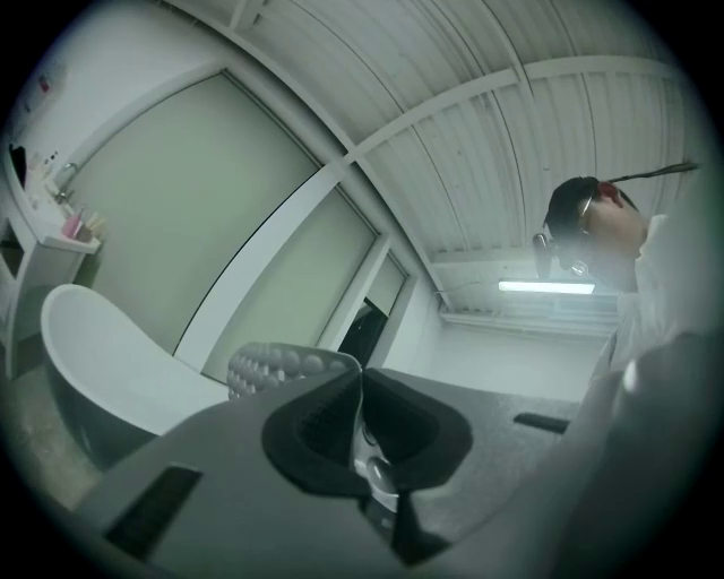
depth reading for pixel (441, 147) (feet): 4.0
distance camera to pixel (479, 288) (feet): 8.4
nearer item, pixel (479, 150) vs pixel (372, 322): pixel (479, 150)
